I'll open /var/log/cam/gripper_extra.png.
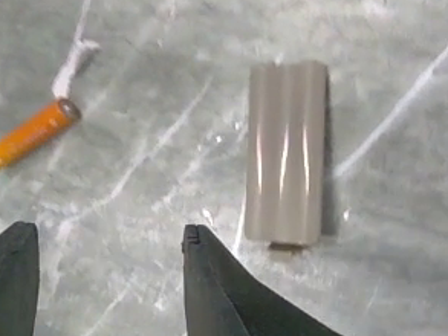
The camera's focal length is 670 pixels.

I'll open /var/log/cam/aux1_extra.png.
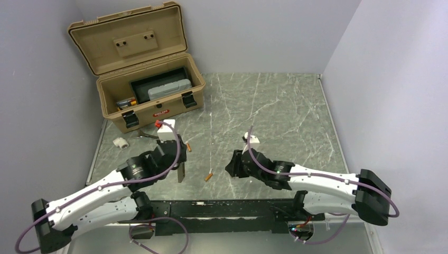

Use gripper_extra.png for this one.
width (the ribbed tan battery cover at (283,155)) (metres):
0.023
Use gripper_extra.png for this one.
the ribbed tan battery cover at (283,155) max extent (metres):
0.056
